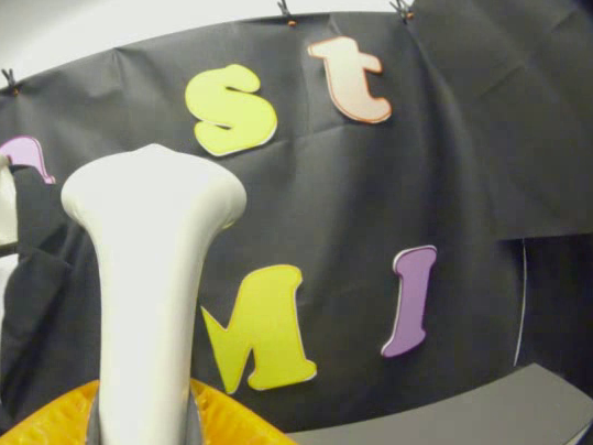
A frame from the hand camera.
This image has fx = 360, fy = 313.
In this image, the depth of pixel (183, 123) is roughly 752 millimetres.
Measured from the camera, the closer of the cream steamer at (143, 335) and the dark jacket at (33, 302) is the cream steamer.
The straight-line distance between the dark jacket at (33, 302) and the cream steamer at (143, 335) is 250 millimetres.
